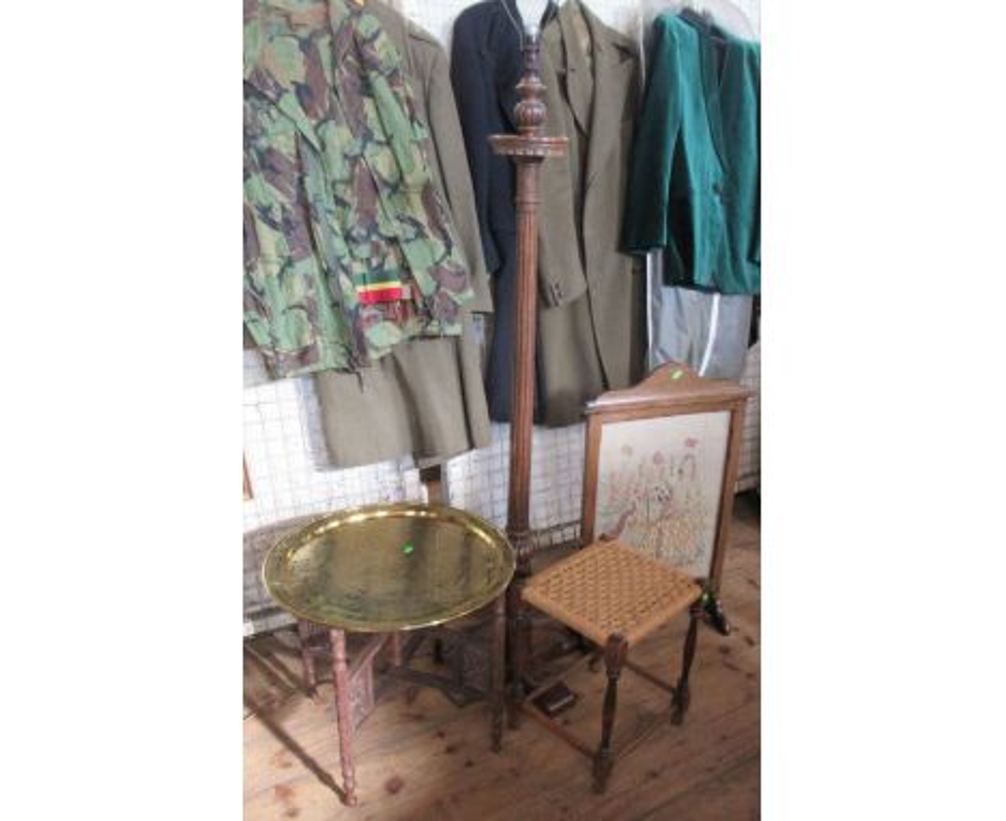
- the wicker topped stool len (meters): 0.54
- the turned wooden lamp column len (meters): 1.37
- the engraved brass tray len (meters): 0.52
